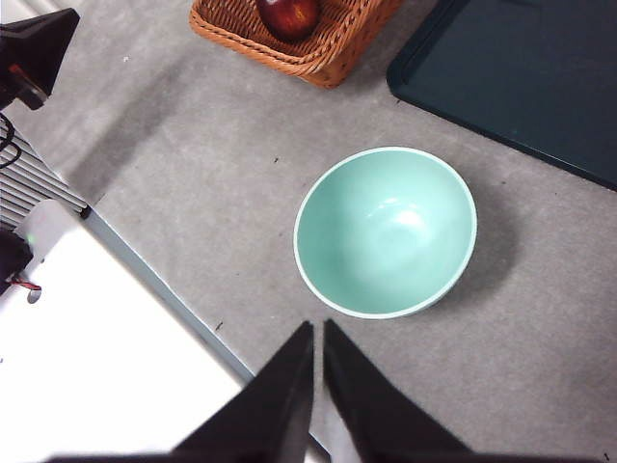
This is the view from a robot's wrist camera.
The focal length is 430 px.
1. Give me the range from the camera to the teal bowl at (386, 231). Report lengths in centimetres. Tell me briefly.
Along the camera's viewing axis, the teal bowl at (386, 231) is 33.5cm out.
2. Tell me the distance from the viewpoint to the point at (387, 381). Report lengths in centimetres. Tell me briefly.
The point at (387, 381) sits 8.7cm from the camera.
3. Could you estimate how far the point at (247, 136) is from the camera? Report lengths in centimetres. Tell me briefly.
The depth of the point at (247, 136) is 43.1cm.
